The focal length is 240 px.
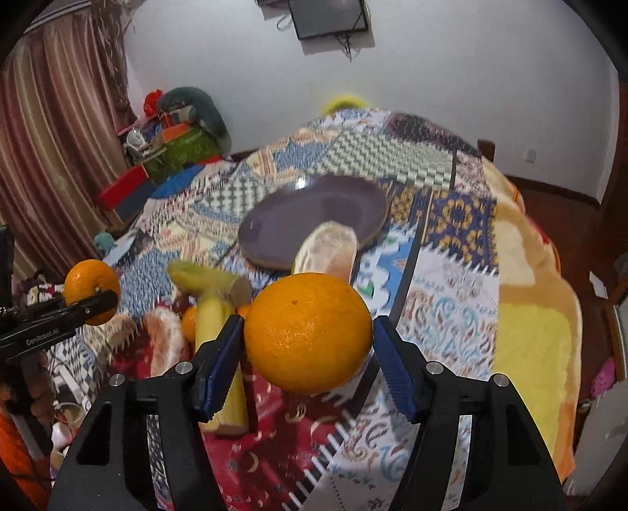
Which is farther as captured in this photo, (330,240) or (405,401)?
(330,240)

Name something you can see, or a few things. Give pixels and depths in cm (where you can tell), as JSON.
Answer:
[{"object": "purple plate", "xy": [314, 220]}, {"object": "peeled pomelo segment", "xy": [327, 252], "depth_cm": 21.0}, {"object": "patchwork cloth", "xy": [451, 298], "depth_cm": 18.8}]

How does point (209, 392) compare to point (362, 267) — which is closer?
point (209, 392)

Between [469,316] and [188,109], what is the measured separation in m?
1.815

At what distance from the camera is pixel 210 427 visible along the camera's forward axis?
116mm

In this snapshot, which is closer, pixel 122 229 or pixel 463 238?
pixel 463 238

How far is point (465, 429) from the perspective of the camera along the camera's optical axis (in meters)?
0.108

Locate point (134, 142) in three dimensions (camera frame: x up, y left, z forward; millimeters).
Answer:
(911, 1324, 1359)

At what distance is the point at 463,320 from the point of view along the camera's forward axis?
0.571 ft

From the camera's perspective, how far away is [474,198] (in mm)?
262

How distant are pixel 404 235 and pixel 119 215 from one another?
1184 millimetres

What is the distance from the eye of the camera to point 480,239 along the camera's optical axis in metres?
0.239

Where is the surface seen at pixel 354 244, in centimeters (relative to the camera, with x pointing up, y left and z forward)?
(1.5, -4.4, 22.0)

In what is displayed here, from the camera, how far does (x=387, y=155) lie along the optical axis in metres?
0.434

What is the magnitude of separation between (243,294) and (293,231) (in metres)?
0.109

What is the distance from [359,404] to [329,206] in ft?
0.812

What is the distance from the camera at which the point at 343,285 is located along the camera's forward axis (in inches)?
4.62

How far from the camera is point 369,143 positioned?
0.474 metres
